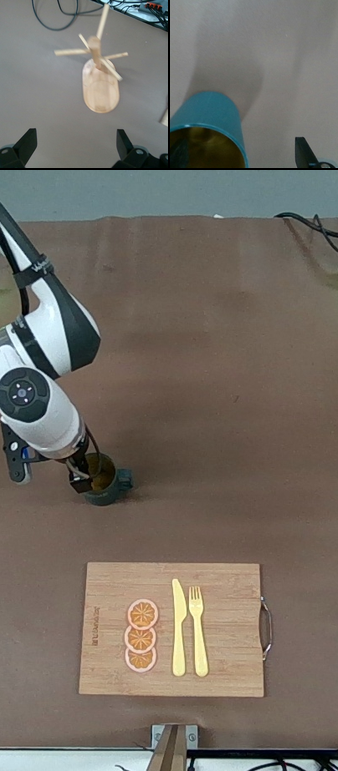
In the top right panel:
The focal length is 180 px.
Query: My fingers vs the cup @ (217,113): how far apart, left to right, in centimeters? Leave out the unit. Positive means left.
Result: 1.9
